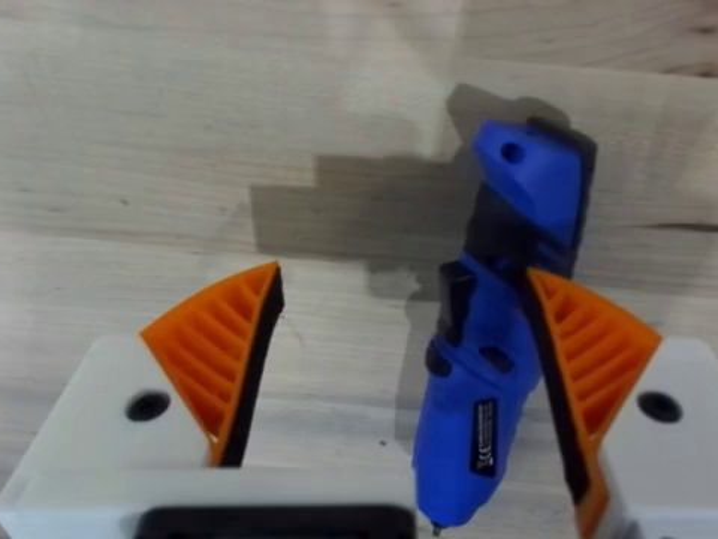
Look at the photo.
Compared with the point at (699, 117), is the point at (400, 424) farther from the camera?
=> yes
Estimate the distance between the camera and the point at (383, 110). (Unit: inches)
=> 8.3 inches
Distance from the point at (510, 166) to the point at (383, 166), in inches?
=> 2.3 inches
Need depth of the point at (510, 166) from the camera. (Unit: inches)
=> 7.3 inches
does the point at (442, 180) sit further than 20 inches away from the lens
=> no
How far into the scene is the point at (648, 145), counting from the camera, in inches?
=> 8.1 inches
